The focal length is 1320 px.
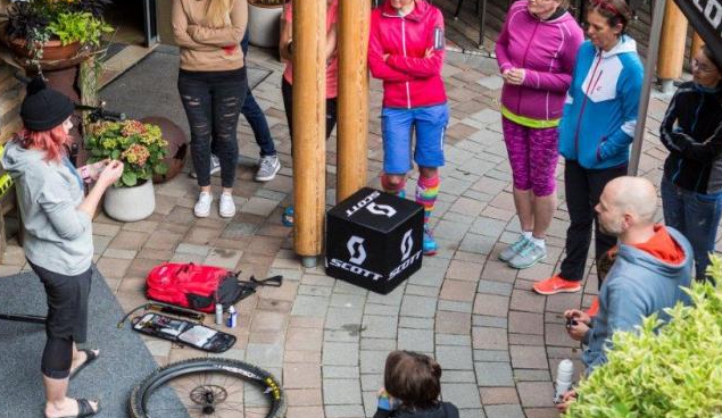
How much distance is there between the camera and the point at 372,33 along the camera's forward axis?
7583mm

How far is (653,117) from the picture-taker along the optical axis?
9.93m

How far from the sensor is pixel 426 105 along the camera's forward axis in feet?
25.0

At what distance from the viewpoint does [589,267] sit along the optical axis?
787 cm

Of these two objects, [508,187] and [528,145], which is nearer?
[528,145]

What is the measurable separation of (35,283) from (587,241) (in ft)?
10.2

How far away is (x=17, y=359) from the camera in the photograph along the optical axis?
269 inches

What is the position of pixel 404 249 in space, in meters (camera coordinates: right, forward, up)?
(0.25, 7.53, -0.23)

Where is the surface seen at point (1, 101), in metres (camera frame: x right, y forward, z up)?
(-2.16, 7.96, 0.65)

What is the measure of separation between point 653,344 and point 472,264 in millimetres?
4507

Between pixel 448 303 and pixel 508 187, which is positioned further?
pixel 508 187

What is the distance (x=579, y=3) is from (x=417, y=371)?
7376 millimetres

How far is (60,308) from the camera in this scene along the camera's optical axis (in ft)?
20.0

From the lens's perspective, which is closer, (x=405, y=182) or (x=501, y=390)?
(x=501, y=390)

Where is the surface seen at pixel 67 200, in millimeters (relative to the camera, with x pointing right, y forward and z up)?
(-1302, 5868, 38)

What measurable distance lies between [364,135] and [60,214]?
235cm

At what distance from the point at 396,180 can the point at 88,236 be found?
2.40 m

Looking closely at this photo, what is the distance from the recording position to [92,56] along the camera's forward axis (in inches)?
319

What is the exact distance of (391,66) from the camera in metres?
7.49

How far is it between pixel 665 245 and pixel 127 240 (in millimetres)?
3712

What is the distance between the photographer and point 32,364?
6.80 meters
